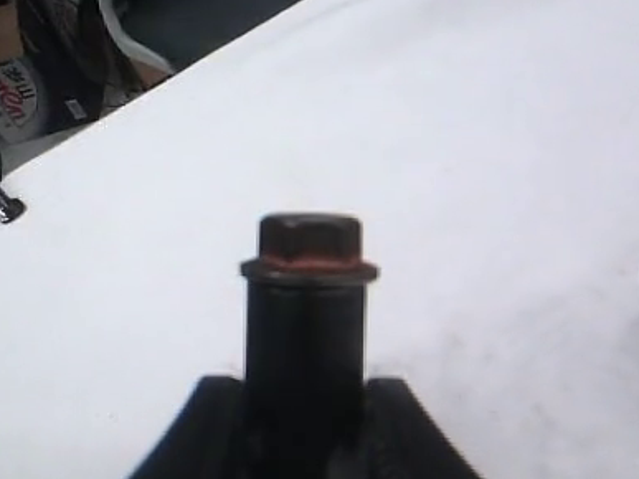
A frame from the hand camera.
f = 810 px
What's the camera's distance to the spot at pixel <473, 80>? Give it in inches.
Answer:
23.0 in.
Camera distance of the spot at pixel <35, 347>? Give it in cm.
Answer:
54.1 cm.
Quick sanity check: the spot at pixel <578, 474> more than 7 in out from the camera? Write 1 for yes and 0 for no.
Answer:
1
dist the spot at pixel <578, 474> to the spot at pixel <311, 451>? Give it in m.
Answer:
0.306 m.
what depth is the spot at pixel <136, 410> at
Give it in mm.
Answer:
481 mm.
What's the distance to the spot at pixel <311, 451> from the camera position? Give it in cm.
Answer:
11.1 cm.
